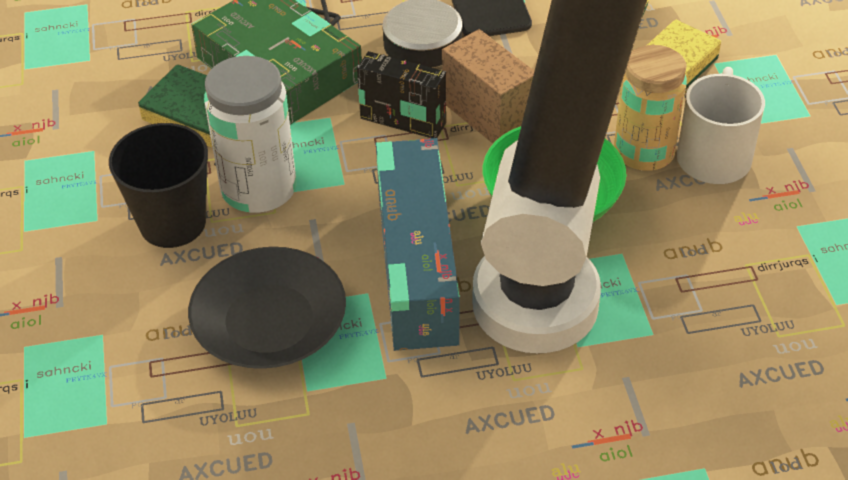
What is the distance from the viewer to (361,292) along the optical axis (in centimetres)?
128.5

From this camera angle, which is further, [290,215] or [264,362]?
[290,215]

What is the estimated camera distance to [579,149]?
1.08 metres

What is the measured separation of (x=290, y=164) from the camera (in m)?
1.34

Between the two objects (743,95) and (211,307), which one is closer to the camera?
(211,307)

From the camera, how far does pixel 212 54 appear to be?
58.12 inches

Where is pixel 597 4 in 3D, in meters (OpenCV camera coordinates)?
(0.120, -0.163, 0.968)

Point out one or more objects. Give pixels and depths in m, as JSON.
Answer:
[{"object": "box", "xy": [402, 94], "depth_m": 1.391}, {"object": "jar", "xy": [250, 133], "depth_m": 1.270}]

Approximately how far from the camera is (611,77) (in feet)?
3.36

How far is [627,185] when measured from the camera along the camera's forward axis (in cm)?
137.2

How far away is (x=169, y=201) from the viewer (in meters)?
1.27

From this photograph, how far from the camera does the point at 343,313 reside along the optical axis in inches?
48.83

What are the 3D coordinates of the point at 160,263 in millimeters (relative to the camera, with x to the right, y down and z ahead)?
(-247, 22, 1313)

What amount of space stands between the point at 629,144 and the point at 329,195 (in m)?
0.30

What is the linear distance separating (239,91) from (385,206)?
0.548 ft

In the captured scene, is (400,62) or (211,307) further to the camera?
(400,62)

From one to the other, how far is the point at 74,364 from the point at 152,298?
0.313ft

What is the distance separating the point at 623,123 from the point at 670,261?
5.73 inches
